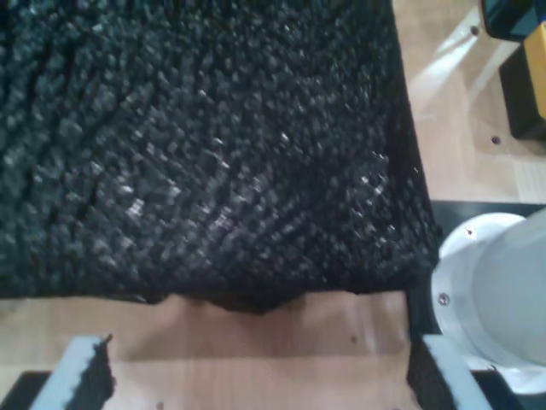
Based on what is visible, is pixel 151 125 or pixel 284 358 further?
pixel 284 358

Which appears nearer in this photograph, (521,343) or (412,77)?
(521,343)

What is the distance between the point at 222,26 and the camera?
0.299 metres

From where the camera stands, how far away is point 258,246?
25.4 cm

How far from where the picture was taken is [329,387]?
13.24 inches

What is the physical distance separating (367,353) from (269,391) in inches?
2.75

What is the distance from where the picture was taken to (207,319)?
0.335 m

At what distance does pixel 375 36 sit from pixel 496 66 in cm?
16.0

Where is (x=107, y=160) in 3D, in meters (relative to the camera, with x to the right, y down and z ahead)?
(-0.081, -0.024, 0.255)

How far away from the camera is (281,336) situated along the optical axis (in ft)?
1.116

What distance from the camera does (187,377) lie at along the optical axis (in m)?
0.323

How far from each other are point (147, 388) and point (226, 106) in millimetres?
175

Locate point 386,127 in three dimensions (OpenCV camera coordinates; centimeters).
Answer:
(6.3, -4.5, 29.0)

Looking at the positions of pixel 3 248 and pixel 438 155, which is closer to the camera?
pixel 3 248

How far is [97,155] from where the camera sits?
0.255 m

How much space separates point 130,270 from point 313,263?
0.088 meters

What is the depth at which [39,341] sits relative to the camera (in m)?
0.315

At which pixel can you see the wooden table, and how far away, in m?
[256,341], 0.336 m
